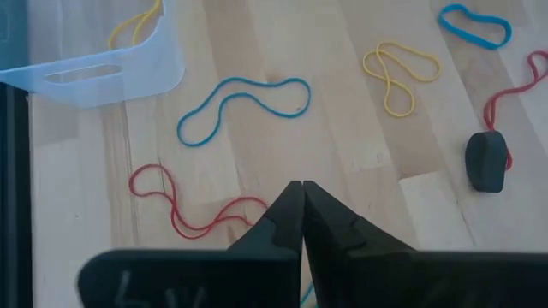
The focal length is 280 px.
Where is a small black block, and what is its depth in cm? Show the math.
Pixel: (485, 156)
Edges: (486, 132), (486, 192)
Size in pixels = 192 - 132 = 60 px
Real size: about 5.1 cm
Distance from the camera = focal length * real size / size in pixels = 280 * 5.1 / 60 = 23.8 cm
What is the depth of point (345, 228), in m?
0.070
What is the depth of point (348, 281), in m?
0.060
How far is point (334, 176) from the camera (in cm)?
25.0
